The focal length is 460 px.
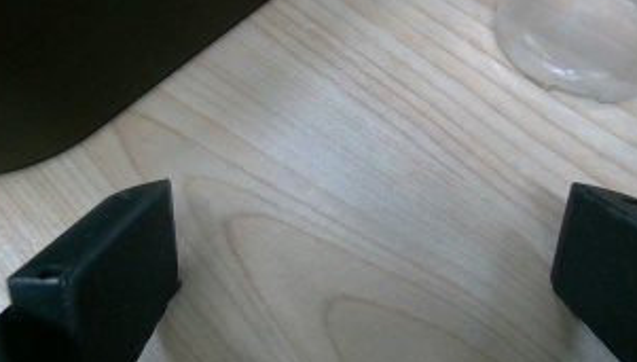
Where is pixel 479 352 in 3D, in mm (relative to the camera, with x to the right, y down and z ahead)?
(32, 35, 92)

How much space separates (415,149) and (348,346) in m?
0.050

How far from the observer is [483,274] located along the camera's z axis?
3.91 inches

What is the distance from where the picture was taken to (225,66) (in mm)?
127

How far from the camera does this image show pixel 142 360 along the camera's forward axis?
91 millimetres

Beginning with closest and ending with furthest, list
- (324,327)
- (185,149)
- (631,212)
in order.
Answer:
(631,212) < (324,327) < (185,149)

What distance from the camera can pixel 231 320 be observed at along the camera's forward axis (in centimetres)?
9.5

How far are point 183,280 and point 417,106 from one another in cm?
7.2

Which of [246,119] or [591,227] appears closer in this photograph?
[591,227]

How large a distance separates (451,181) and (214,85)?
0.067m

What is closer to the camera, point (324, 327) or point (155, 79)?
point (324, 327)

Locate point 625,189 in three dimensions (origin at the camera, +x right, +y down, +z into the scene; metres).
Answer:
(0.072, 0.002, 0.108)

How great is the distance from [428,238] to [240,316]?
0.045 meters

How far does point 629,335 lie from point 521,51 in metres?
0.082

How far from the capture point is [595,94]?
0.122 m

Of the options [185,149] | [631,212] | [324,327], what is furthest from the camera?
[185,149]

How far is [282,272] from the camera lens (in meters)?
0.100

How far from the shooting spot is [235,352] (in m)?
0.092

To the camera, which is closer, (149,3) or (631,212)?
(631,212)

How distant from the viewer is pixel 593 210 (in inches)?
3.00

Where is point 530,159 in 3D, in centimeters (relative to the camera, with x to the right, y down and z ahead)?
(5.2, -0.5, 11.3)

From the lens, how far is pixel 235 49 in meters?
0.130

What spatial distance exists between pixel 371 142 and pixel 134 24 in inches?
2.45
